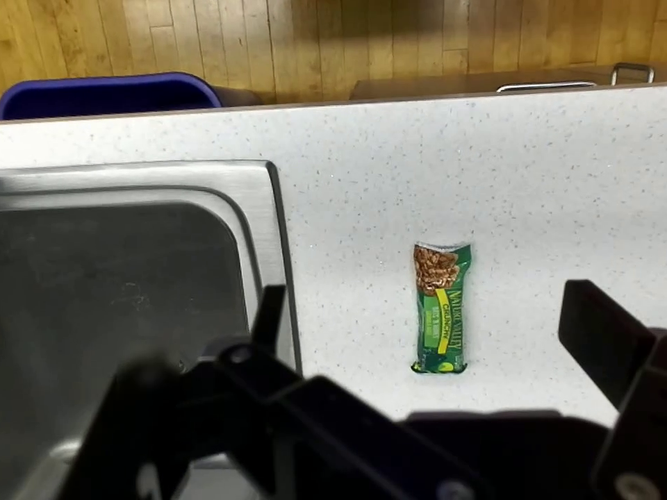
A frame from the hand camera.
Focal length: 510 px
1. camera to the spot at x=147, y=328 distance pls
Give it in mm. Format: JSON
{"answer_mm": 671}
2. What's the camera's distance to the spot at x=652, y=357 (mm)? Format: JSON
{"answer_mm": 108}
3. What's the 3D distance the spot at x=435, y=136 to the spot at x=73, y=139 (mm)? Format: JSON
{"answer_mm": 318}
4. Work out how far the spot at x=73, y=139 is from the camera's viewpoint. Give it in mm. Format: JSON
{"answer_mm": 448}
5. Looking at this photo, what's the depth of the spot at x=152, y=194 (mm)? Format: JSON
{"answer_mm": 464}
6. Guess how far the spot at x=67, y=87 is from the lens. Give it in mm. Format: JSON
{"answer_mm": 823}
